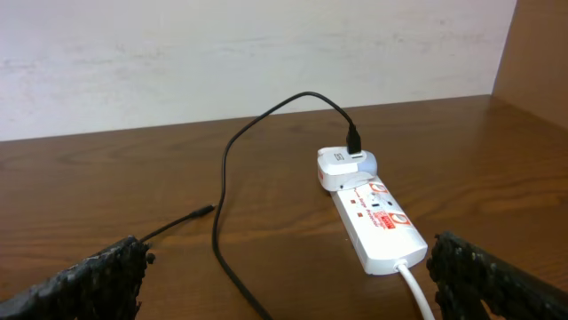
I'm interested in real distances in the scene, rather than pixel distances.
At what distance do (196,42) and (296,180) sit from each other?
0.320m

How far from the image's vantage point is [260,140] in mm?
517

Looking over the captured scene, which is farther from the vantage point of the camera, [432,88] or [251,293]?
[432,88]

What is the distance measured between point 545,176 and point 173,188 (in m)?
0.510

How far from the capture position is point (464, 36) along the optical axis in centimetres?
57.9

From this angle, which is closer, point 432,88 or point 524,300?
point 524,300

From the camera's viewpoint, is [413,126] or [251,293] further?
[413,126]

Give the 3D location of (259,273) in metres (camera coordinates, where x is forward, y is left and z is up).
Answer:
(0.282, 0.021, -0.112)

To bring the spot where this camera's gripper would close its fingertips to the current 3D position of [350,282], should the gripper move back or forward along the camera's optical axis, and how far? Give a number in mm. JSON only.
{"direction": "forward", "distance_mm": 172}

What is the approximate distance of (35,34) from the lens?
0.488 meters

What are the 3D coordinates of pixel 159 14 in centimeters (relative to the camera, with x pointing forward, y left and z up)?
(49.4, 21.1, 24.9)

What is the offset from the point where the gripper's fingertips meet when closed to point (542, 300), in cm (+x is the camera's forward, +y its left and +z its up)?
(-3.6, -5.4, 0.6)

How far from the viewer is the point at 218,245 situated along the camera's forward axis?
31.5 cm

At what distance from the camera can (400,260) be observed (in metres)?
0.261

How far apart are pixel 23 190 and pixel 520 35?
91.7cm

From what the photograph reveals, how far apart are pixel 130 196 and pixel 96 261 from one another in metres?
0.362

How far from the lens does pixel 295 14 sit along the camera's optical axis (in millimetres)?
521

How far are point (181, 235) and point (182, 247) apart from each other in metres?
0.019

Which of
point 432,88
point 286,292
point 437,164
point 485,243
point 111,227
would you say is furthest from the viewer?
point 432,88

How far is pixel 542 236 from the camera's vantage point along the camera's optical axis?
0.979ft

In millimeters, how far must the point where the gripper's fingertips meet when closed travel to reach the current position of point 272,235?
235

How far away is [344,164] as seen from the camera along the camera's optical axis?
35.0 cm

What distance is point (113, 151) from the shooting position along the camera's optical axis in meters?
0.515

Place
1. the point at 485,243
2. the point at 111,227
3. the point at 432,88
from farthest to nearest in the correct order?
the point at 432,88
the point at 111,227
the point at 485,243

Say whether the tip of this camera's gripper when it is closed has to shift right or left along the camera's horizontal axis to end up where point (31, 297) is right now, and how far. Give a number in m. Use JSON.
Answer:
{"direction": "left", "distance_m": 0.053}

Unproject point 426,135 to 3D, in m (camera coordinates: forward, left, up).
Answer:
(0.499, -0.252, 0.040)

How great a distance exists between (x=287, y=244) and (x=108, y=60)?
470 mm
